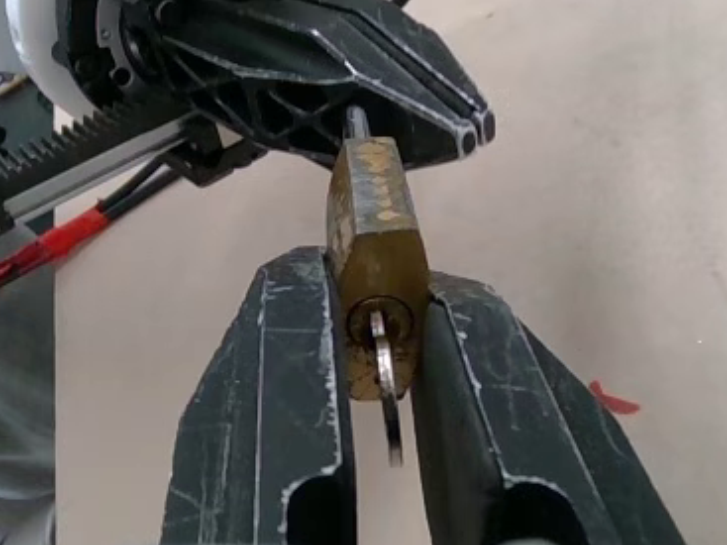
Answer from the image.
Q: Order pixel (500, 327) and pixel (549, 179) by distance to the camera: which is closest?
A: pixel (500, 327)
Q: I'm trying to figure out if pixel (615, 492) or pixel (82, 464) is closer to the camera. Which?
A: pixel (615, 492)
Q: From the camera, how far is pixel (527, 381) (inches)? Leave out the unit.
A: 2.9
